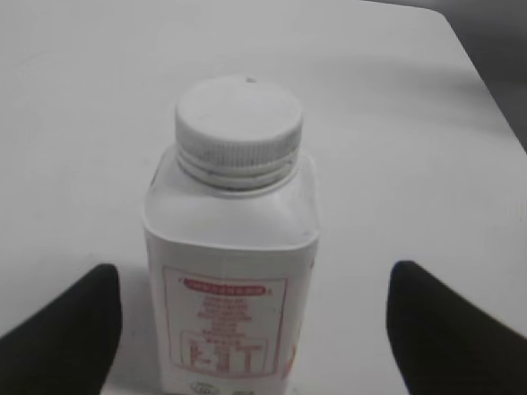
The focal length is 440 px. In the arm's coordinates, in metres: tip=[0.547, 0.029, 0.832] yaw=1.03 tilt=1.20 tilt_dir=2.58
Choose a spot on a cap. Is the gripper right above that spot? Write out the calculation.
Cap: at (237, 122)
Going straight down, the gripper lands at: (247, 355)
Gap right in the picture ≈ -0.007 m
Gap up in the picture ≈ 0.031 m
Picture right, in the arm's axes = (cos(yaw), sin(yaw)) = (cos(1.03), sin(1.03)) = (0.515, 0.857)
Picture up, in the arm's axes = (-sin(yaw), cos(yaw)) = (-0.857, 0.515)
Move = gap right × picture right + gap up × picture up = -0.007 × (0.515, 0.857) + 0.031 × (-0.857, 0.515) = (-0.030, 0.010) m
New position = tip + move = (0.547, 0.029) + (-0.030, 0.010) = (0.517, 0.039) m
Length of the move = √((-0.030)² + 0.010²) = 0.032 m
Lined up (within 0.02 m)? 0.032 ≥ 0.02, so no
